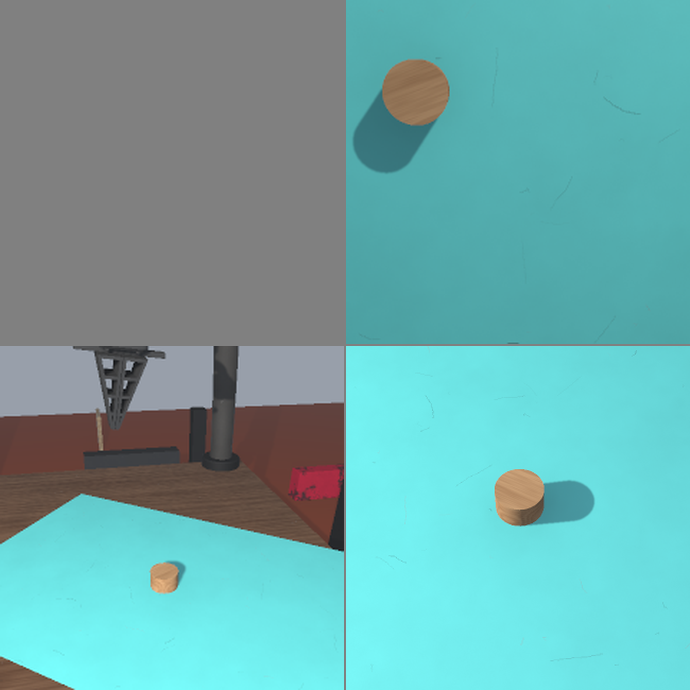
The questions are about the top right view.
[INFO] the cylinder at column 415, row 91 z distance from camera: 309 mm.
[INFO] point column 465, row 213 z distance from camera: 351 mm.
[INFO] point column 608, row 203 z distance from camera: 360 mm.
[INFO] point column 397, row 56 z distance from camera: 327 mm.
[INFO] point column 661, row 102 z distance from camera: 349 mm.
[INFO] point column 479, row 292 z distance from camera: 364 mm.
